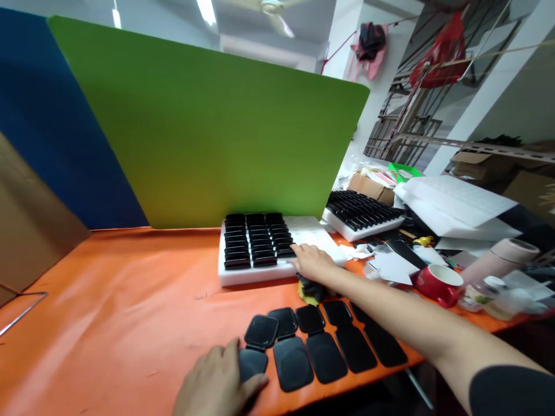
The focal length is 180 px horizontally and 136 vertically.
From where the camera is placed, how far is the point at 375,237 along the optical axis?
703mm

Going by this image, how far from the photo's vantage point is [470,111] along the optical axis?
1.439 m

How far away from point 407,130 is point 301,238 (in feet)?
9.415

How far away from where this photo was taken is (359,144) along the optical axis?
3.607 feet

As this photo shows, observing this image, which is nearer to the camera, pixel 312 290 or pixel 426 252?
pixel 312 290

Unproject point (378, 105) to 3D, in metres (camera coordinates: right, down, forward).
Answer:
(0.621, -0.839, 1.037)

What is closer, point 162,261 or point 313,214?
point 162,261

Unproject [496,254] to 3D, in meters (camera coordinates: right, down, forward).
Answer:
(0.552, 0.159, 0.392)

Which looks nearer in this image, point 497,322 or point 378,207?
point 497,322

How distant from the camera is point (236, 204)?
0.629 meters

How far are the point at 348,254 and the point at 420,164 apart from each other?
12.065 feet

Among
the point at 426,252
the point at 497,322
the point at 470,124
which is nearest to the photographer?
the point at 497,322

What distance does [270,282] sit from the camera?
0.474 meters

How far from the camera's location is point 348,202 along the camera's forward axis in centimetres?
76.6

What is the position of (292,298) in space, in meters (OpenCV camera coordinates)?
(0.040, 0.290, 0.440)

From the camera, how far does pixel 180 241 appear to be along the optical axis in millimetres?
620

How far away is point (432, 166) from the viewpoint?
182.3cm

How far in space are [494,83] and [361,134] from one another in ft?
4.437

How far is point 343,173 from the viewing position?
42.97 inches

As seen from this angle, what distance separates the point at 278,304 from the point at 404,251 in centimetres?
60.0

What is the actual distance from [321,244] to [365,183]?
0.562 metres

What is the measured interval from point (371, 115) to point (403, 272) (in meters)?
1.205

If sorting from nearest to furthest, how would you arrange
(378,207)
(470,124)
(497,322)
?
(497,322) < (378,207) < (470,124)
